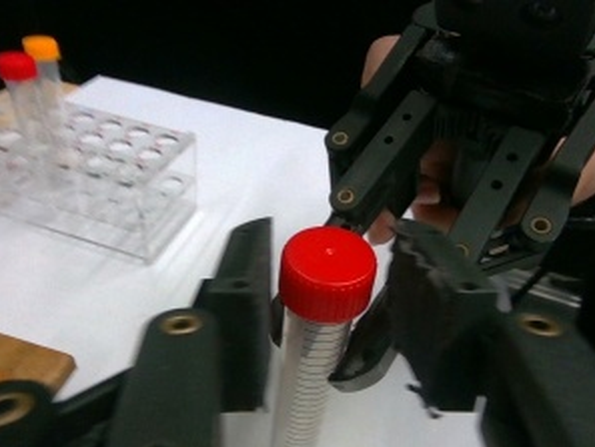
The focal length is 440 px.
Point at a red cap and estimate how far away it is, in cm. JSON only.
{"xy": [329, 265], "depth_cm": 9.3}
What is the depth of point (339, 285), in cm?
8.9
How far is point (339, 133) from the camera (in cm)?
15.1
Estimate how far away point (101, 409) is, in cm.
6.2
